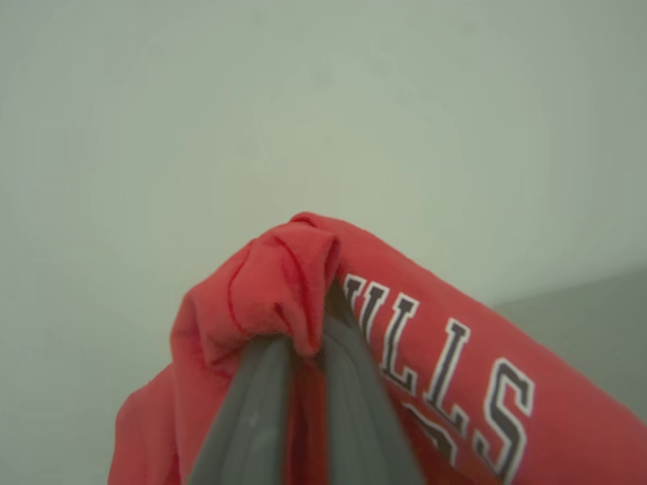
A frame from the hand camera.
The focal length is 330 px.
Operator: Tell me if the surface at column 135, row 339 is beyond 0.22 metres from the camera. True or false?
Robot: True
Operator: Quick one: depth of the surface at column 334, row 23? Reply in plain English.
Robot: 0.411 metres or so.
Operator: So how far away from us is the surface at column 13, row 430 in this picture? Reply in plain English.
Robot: Around 0.483 metres.
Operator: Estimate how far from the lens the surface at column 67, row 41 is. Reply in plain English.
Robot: About 0.358 metres from the camera.
